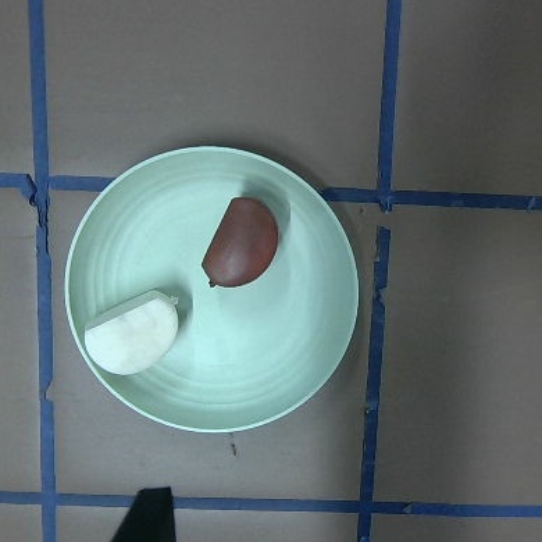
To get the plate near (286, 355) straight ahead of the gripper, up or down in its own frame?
Down.
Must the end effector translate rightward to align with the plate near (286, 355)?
No.
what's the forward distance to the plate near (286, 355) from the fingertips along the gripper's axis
12.2 in.
